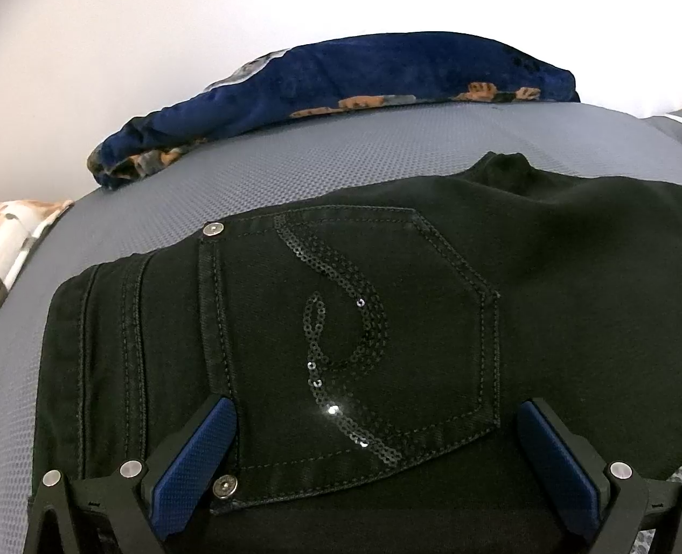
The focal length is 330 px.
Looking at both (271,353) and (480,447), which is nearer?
(480,447)

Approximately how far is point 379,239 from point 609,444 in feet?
0.43

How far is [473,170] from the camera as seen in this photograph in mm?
209

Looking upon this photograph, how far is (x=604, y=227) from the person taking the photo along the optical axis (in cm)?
15.4

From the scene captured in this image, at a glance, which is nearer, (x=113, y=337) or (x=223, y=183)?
(x=113, y=337)

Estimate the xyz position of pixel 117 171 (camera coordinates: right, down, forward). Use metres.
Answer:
(-0.325, -0.156, 0.382)

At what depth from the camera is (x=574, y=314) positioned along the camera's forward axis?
0.418 feet

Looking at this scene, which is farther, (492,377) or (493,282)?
(493,282)

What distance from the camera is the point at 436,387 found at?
11.3 cm

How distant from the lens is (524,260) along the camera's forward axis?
148 mm

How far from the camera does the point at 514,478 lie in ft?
0.27

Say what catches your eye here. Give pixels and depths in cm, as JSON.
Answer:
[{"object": "bumpy grey mat", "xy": [320, 156], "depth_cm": 31.3}, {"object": "sparkly sequin pocket", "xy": [353, 346], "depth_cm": 12.2}, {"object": "folded black denim pants", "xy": [563, 313], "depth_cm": 12.9}, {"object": "soft blue blanket", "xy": [375, 70], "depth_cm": 38.3}]

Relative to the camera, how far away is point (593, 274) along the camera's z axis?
0.14 metres

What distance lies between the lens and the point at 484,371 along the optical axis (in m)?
0.12

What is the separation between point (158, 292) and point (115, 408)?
53mm

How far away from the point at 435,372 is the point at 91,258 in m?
0.32

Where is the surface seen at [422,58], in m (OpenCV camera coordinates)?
(0.105, -0.313, 0.385)

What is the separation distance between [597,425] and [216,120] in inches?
19.07
